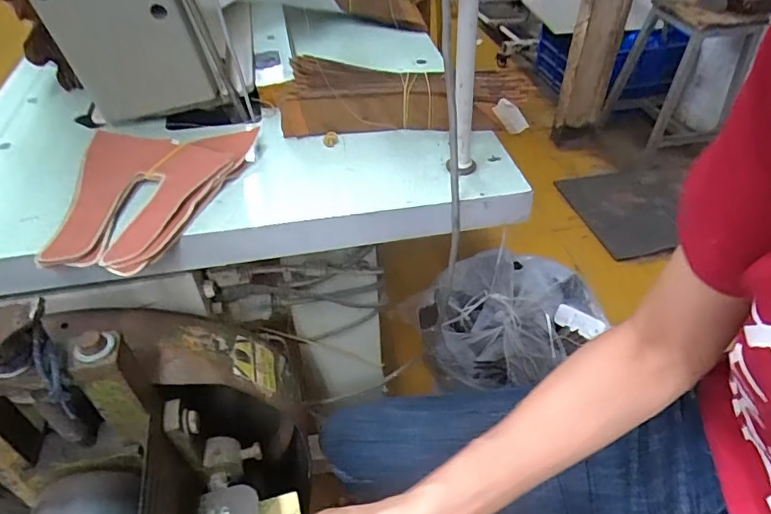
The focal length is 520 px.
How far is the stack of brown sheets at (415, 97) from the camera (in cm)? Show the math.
Opposite edges: (262, 95), (528, 95)
True span ≈ 30.2 cm
Apparent span = 528 − 262 = 266 px
Depth = focal length × true span ÷ apparent span = 520 × 30.2 ÷ 266 = 59.0 cm
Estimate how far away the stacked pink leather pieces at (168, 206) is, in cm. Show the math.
Opposite edges: (38, 264), (258, 128)
True span ≈ 22.8 cm
Apparent span = √((258 − 38)² + (264 − 128)²) = 259 px
Depth = focal length × true span ÷ apparent span = 520 × 22.8 ÷ 259 = 45.8 cm
